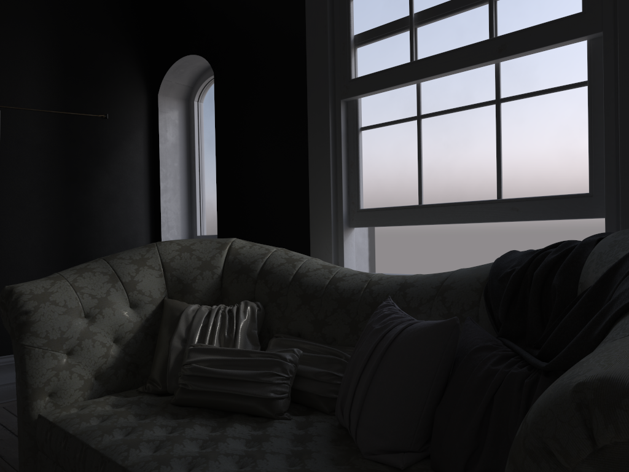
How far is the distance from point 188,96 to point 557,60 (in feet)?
11.2

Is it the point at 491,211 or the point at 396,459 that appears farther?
the point at 491,211

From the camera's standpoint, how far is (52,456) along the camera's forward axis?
2104mm

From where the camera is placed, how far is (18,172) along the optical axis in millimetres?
3987

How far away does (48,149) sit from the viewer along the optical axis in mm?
4139

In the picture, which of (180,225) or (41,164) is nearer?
(41,164)

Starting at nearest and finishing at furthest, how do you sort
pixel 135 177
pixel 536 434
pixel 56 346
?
pixel 536 434
pixel 56 346
pixel 135 177

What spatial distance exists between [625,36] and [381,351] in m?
1.49

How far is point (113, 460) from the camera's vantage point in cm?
176

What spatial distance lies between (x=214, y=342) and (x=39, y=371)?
2.42ft

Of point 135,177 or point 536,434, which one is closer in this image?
point 536,434

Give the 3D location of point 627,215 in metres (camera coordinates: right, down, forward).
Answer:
(1.17, -0.12, 2.04)

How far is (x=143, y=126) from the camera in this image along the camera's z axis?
4.69 metres

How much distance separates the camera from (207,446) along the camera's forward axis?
181cm

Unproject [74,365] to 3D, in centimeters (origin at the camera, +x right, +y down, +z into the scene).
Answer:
(-106, 52, 240)

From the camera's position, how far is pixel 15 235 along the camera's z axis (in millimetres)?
3972

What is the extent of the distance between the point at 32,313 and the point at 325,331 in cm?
127

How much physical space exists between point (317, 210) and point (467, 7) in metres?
1.31

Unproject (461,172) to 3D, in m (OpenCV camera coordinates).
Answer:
(0.71, -0.36, 2.64)

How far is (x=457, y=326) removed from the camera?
5.20ft

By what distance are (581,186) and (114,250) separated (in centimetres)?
357

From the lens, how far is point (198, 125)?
4.86 metres

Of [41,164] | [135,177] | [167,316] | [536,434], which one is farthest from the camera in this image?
[135,177]
